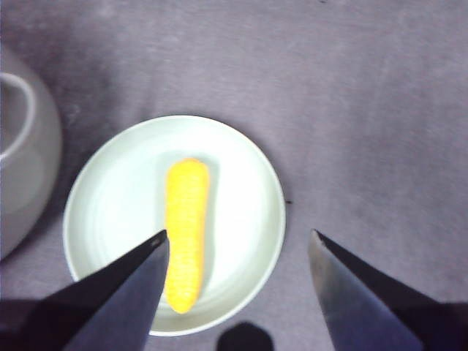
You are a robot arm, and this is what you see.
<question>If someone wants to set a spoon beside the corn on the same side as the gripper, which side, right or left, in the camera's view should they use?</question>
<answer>Right.</answer>
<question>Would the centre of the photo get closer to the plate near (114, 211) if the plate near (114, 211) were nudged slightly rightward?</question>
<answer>Yes.</answer>
